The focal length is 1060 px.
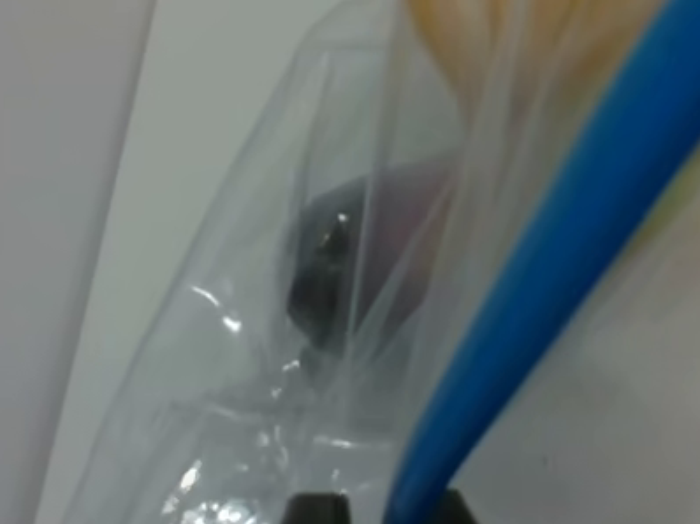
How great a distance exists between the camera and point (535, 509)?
20.5 cm

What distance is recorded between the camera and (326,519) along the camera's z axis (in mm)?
111

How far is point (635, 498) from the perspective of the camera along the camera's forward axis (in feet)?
0.627

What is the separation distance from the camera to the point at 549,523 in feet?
0.663

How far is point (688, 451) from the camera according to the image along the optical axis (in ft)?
0.612
